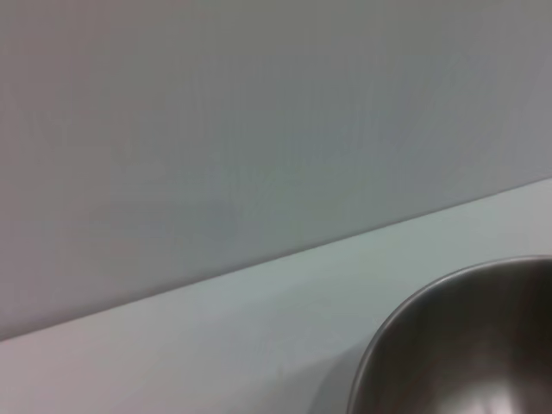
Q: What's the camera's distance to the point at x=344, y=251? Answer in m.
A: 0.443 meters
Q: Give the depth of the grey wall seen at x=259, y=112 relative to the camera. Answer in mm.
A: 326 millimeters
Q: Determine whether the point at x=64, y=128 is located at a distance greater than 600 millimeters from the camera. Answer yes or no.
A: No
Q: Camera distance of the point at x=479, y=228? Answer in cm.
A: 43.5 centimeters
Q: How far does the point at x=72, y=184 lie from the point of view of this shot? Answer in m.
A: 0.316 meters
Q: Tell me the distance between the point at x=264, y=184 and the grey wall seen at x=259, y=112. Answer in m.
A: 0.064 meters
